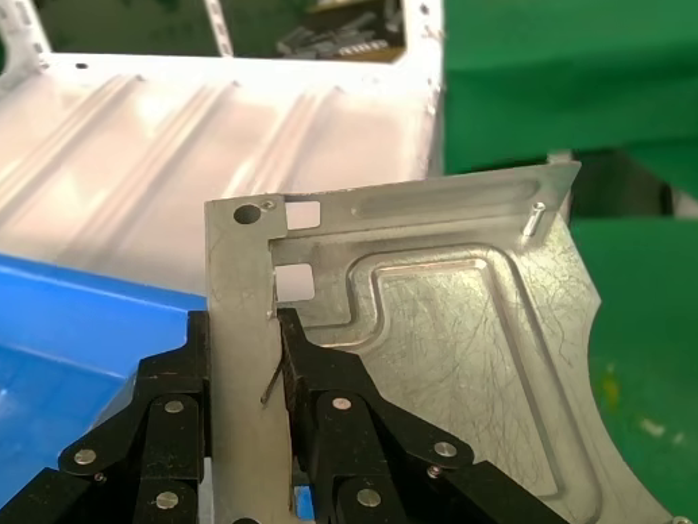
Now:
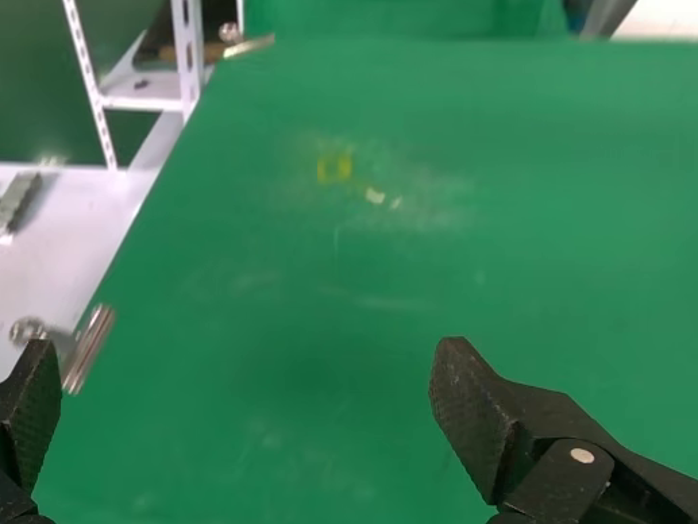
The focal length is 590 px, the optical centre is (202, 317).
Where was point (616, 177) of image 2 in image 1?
out of view
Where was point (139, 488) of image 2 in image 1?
out of view
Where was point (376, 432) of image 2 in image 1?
out of view
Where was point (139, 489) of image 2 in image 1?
out of view
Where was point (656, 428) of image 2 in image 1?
out of view
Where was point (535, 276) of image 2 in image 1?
out of view
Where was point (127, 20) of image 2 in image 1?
hidden
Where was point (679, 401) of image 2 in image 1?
out of view
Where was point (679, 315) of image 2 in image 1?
out of view
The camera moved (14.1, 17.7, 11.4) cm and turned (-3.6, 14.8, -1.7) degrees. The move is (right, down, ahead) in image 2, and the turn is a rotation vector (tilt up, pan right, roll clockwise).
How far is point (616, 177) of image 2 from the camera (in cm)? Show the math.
Same point in image 1: out of view, so can't triangulate
Estimated depth ≈ 46.8 cm
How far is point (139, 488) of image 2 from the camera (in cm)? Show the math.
Same point in image 1: out of view, so can't triangulate
Estimated depth ≈ 32.0 cm
